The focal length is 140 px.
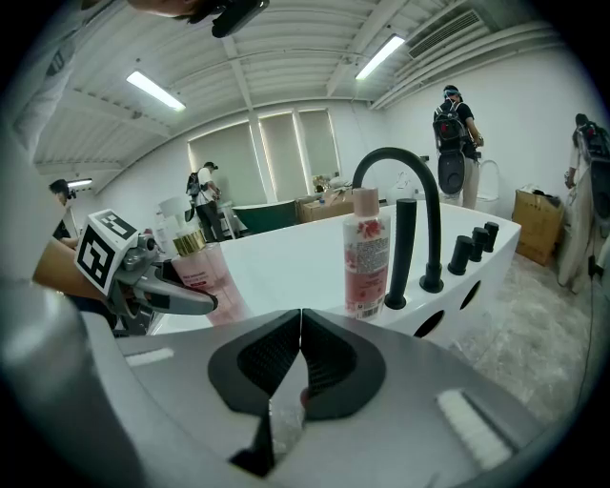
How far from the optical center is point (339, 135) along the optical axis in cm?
278.4

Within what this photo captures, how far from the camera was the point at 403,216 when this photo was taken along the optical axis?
0.166m

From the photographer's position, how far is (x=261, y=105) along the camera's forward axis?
87.45 inches

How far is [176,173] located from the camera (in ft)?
8.345

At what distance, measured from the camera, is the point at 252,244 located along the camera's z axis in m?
0.742

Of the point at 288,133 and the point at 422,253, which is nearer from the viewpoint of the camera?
the point at 422,253

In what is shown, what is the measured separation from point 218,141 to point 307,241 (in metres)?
3.403

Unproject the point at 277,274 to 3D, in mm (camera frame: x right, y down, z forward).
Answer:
(-87, 126, 478)

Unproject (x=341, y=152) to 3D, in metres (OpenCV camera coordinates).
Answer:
(0.862, -1.885, 2.920)

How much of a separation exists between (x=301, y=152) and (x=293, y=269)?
3068 mm

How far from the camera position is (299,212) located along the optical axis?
2708mm

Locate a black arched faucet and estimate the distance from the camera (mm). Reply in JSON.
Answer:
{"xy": [434, 230], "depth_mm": 206}

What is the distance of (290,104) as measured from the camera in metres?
2.447

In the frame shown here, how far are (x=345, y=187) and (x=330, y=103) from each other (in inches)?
92.87

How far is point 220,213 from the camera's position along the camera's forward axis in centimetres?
257.7

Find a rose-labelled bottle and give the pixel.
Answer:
[365, 257]

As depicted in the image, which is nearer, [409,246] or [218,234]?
[409,246]

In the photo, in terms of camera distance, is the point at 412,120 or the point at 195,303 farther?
the point at 412,120

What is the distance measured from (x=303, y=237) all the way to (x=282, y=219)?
2084 millimetres
